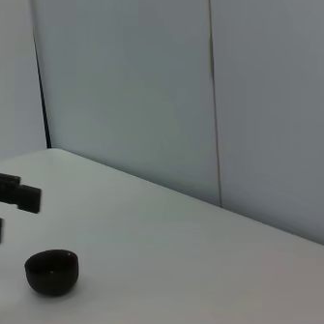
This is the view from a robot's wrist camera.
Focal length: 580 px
- How wide is the teacup located at (52,272), for grasping purposes, in millimeters? A rough figure will do. Number only.
= 49
- what depth is the teacup located at (52,272) at
In millimeters, please. A rough figure will do. Number only.
= 549
